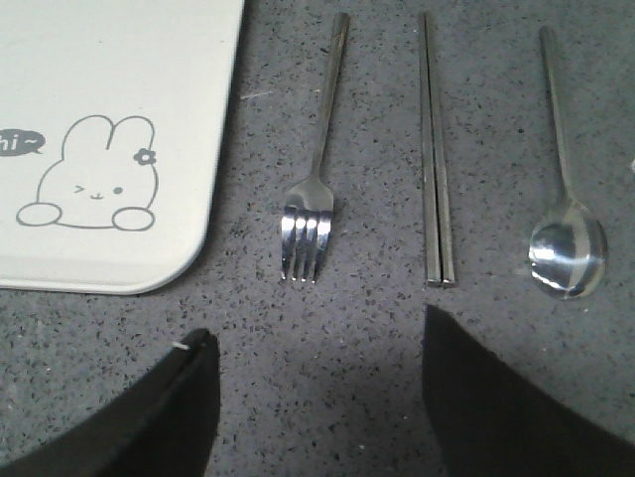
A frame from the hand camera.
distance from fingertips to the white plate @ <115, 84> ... 9.3 inches
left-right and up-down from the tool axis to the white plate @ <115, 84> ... 4.7 inches left, 1.9 inches up
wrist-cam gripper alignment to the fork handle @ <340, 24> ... 0.5 inches right, 3.2 inches up
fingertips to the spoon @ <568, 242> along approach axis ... 5.0 inches
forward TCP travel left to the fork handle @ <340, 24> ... 9.4 inches
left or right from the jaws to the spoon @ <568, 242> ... right
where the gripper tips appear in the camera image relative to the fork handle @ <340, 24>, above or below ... below
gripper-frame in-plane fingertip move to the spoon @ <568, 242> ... 4.8 inches right, 0.9 inches down
